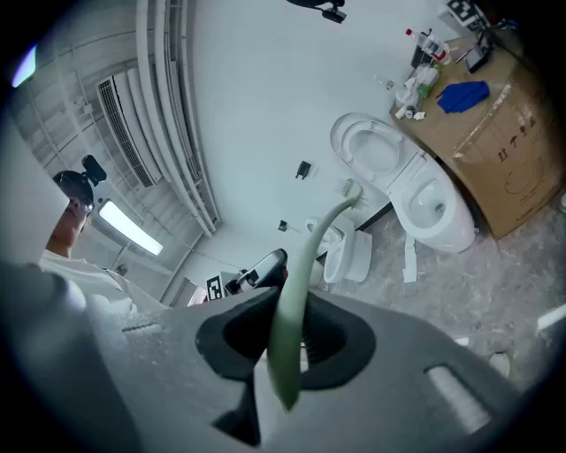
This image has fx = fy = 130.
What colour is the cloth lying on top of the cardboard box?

Blue

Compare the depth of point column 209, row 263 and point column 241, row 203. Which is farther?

Point column 209, row 263.

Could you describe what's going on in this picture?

A fisheye view shows a gripper holding a pale green brush in front of white toilets, with a cardboard box holding bottles and a cloth on the right and a person partly visible on the left.

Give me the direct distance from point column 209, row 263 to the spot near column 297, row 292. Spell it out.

Three hundred twenty-eight centimetres.

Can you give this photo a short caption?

Gripper holding a green brush near toilets

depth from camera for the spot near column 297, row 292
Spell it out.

Nine centimetres.

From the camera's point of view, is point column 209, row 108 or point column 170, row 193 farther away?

Point column 170, row 193.

